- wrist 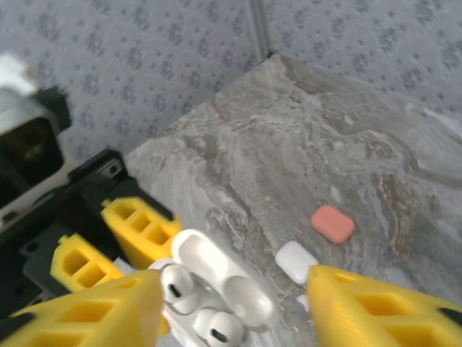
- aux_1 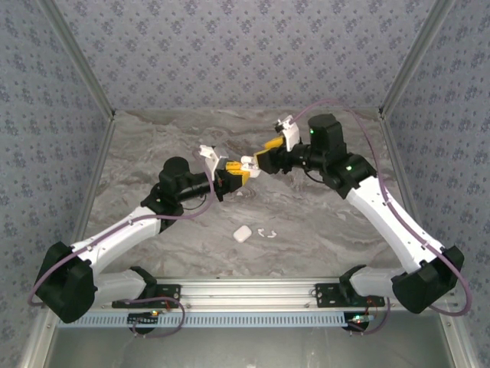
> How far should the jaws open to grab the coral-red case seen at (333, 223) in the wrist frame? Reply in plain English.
The real width of the coral-red case seen at (333, 223) in the wrist frame is roughly 59 millimeters.
